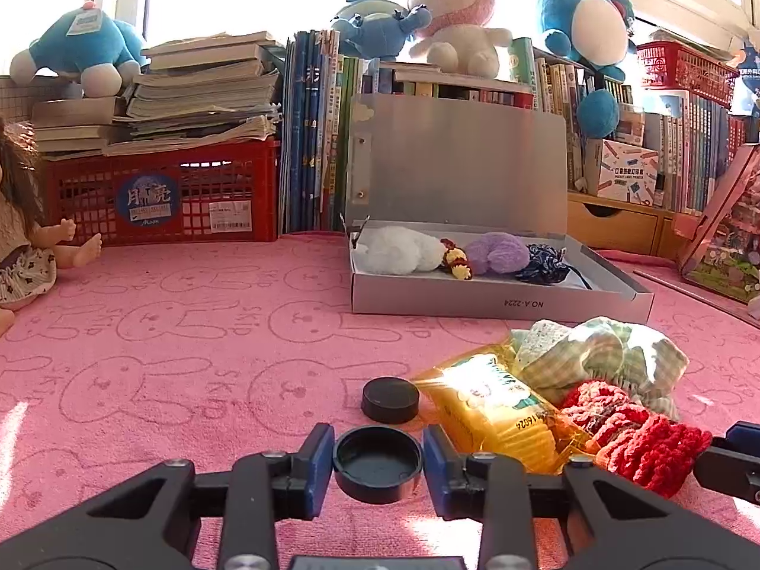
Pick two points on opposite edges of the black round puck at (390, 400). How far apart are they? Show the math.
Actual span ~ 3.2 cm
Edge pixels: (362, 398), (418, 403)
Span in pixels = sqrt((418 - 362)**2 + (403 - 398)**2) = 56 px
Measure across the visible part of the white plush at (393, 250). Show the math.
Actual span ~ 10.1 cm
Edge pixels: (353, 250), (444, 250)
Span in pixels = 444 - 353 = 91 px
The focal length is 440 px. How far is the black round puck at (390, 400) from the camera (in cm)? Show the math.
Depth = focal length * actual span / span in pixels = 440 * 3.2 / 56 = 25.1 cm
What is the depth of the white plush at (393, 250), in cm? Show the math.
Depth = focal length * actual span / span in pixels = 440 * 10.1 / 91 = 48.8 cm
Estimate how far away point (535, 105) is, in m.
0.603
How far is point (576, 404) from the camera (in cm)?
20.9
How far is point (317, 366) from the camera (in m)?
0.299
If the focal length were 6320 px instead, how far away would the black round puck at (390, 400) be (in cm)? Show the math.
Depth = focal length * actual span / span in pixels = 6320 * 3.2 / 56 = 361.1 cm
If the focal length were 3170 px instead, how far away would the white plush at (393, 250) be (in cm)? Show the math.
Depth = focal length * actual span / span in pixels = 3170 * 10.1 / 91 = 351.8 cm
